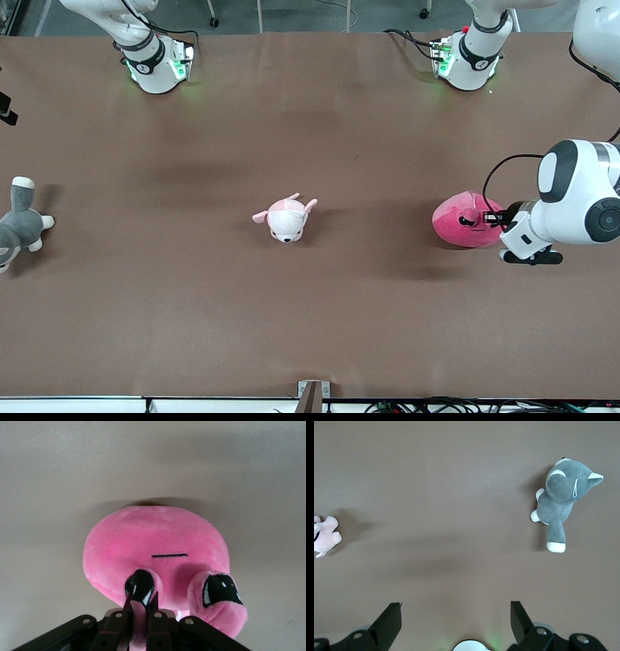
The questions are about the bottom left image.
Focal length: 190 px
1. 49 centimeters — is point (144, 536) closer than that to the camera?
yes
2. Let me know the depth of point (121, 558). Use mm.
192
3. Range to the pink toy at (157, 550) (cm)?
19.2
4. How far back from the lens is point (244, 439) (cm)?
24.7
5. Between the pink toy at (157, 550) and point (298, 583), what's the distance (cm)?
34.6
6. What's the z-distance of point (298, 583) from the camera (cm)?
36.8
